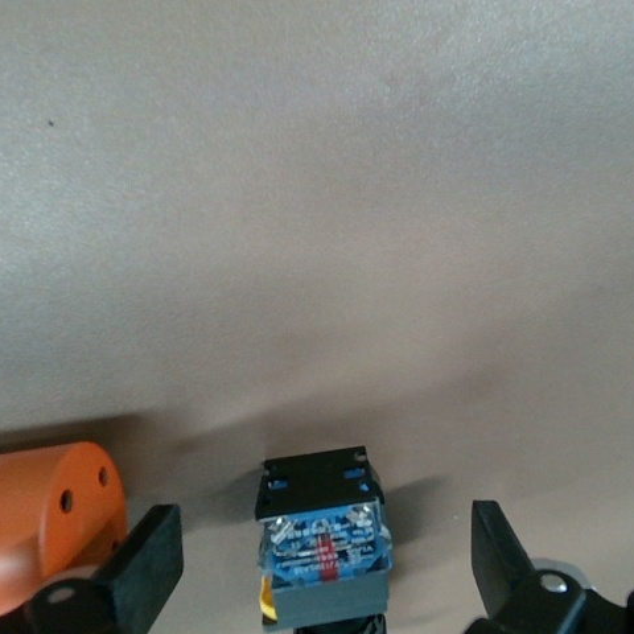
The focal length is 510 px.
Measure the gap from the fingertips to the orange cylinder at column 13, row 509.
Approx. 8.6 centimeters.
